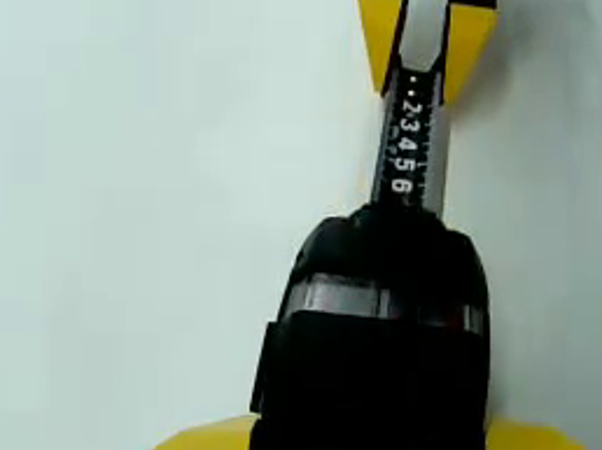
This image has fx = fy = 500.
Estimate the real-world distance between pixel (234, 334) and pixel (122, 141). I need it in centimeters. 11.9 cm
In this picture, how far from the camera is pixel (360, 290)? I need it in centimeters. 8.9 cm
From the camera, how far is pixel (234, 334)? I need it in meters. 0.183 m
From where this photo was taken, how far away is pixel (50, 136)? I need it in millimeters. 246 mm
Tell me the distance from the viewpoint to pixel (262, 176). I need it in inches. 8.6 in
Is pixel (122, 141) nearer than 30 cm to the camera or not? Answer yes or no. yes
